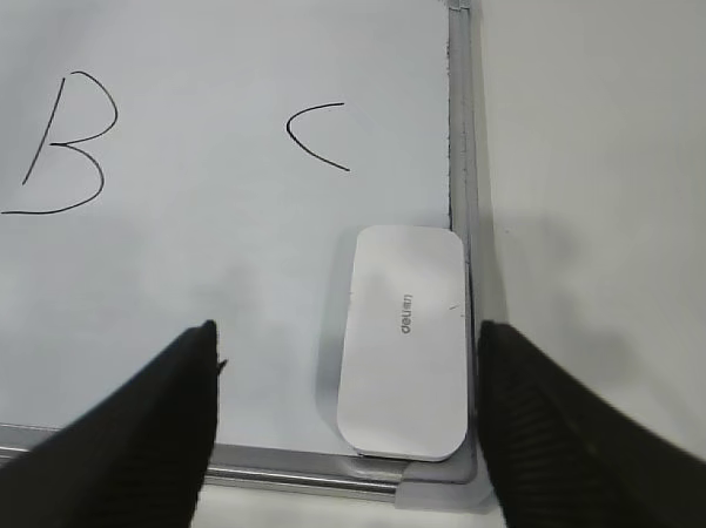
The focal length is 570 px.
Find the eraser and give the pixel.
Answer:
(403,342)

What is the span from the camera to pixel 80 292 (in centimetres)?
30.5

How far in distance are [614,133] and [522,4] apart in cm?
14.6

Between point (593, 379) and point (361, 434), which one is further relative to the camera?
point (593, 379)

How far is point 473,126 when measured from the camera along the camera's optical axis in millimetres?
377

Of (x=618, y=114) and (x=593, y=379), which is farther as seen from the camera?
(x=618, y=114)

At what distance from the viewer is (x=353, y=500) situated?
24.6cm

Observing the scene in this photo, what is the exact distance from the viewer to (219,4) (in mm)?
442

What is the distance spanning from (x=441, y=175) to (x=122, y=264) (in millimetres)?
190

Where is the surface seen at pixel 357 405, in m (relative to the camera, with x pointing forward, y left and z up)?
(0.235, -0.002, -0.057)

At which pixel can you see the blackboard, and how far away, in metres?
(208, 286), 0.305 metres

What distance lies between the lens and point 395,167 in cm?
35.2

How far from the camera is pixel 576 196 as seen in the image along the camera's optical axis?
0.346 metres

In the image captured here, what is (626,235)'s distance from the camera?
1.084 ft

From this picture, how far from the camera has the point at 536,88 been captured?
1.302ft

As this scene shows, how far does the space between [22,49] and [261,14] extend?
0.173 meters

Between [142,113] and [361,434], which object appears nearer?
[361,434]

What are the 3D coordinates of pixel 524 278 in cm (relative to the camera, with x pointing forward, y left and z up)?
(31.2, -9.2, -0.8)

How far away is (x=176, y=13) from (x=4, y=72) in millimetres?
128
